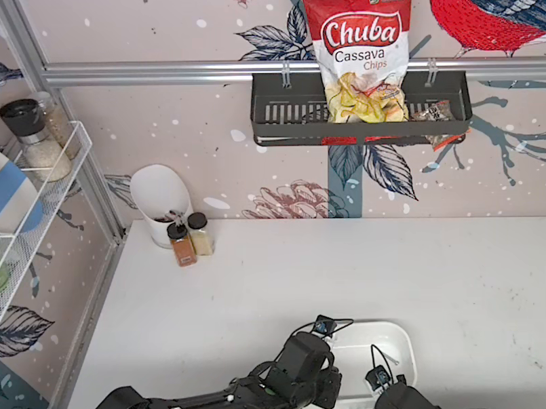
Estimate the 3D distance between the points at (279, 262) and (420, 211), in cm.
38.6
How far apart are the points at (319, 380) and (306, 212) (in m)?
0.557
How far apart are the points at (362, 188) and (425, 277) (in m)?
0.271
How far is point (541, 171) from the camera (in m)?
1.196
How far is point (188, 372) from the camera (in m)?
0.983
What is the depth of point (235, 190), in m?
1.216
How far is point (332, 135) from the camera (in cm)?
90.7
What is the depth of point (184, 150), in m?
1.132
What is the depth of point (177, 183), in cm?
113.2
